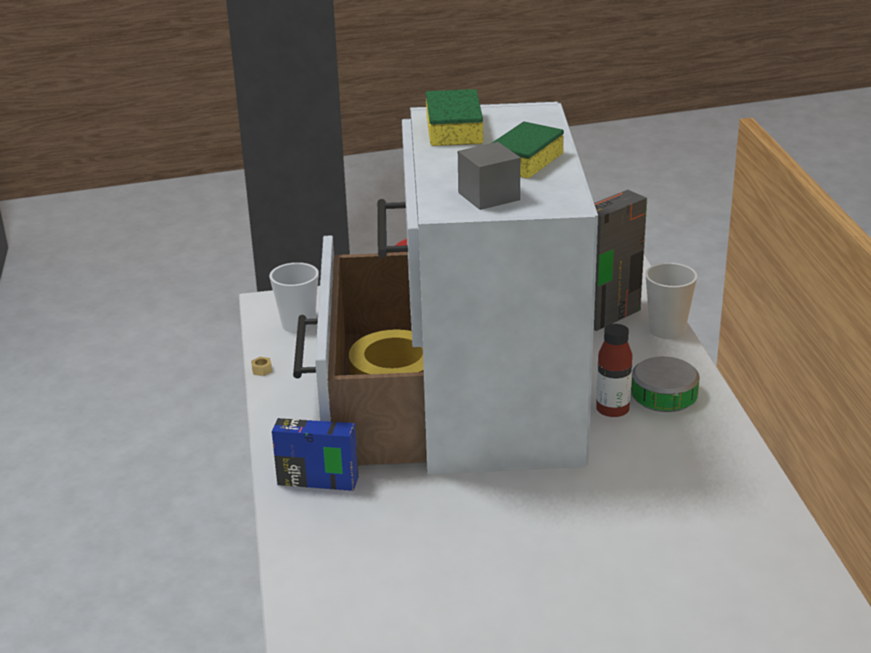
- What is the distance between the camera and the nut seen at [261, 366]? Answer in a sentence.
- In camera coordinates, the nut seen at [261, 366] has a depth of 1.80 meters.
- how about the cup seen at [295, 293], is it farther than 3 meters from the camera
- Nope.
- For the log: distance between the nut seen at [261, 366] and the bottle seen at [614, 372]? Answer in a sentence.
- Measured in 3D, the distance from the nut seen at [261, 366] to the bottle seen at [614, 372] is 0.47 meters.
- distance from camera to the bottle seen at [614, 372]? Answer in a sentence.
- In camera coordinates, the bottle seen at [614, 372] has a depth of 1.66 meters.
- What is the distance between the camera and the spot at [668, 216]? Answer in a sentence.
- From the lens, the spot at [668, 216] is about 4.14 meters away.
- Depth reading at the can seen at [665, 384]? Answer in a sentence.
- The depth of the can seen at [665, 384] is 1.70 meters.
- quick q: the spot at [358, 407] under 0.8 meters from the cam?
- Nope.
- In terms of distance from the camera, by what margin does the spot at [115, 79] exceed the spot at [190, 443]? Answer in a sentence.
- From the camera, the spot at [115, 79] is more distant than the spot at [190, 443] by 1.11 meters.
